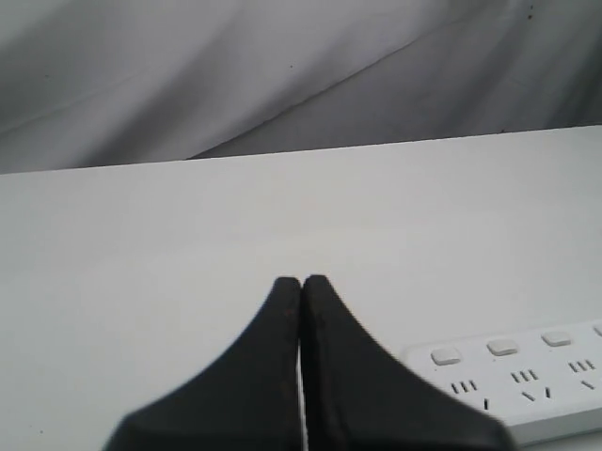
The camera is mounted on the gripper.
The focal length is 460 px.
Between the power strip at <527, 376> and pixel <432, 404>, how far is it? Somewhere around 0.273 meters.
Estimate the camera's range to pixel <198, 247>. Roughly 0.484 meters from the viewpoint.
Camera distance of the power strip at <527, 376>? Roughly 0.292 meters from the viewpoint.
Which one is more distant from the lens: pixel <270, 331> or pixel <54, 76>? That would be pixel <54, 76>.
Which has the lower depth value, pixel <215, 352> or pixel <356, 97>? It's pixel <215, 352>.
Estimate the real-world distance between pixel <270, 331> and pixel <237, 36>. ~0.779 meters
